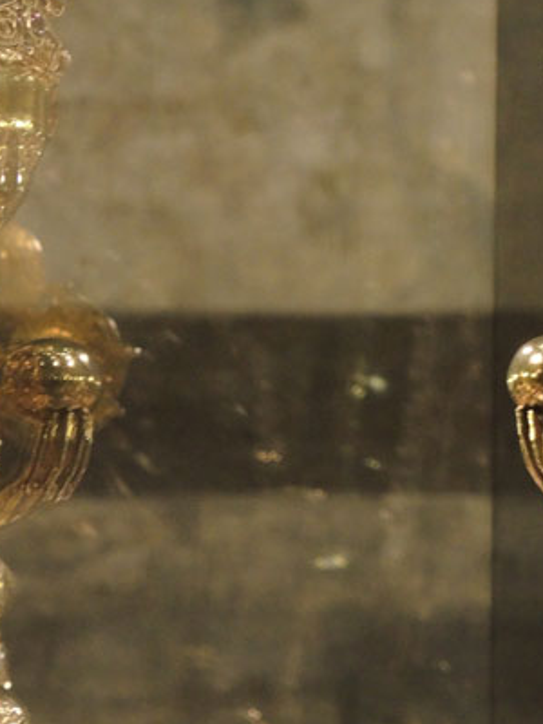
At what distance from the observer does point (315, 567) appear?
8980mm

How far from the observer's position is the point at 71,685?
8854 mm

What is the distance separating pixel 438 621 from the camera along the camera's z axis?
8.97 m

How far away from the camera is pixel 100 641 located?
29.1ft

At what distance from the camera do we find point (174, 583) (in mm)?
8950

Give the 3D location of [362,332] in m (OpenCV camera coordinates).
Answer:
(0.13, -0.04, 9.06)

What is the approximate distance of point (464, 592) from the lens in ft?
29.4

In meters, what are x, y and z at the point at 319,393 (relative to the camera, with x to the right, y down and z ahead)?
(0.07, 0.05, 9.03)

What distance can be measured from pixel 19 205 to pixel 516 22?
1.12 metres

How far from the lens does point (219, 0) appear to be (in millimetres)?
9099

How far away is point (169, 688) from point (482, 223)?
2.78ft

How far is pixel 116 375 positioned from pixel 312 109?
2.54 ft

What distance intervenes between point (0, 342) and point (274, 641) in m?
0.96

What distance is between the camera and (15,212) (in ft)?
27.8

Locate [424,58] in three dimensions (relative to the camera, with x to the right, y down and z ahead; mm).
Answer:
(227, -450, 9119)

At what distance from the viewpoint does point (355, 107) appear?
9.13 meters

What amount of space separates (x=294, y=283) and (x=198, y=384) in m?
0.22

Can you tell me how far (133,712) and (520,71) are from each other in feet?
3.65
